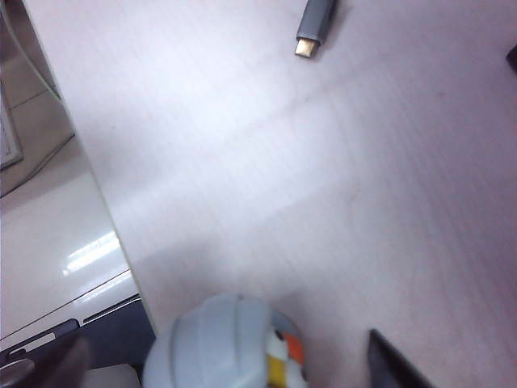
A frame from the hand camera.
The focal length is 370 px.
What left/right and up/down correction puts the plug dead ahead of the jaws? Use a full sentence. Answer: In the wrist camera view, aligning the jaws with the plug takes a move of 3 centimetres right and 6 centimetres up.
What's the camera's distance to the plug? Tell me briefly. Answer: The plug lies at roughly 16 centimetres from the camera.
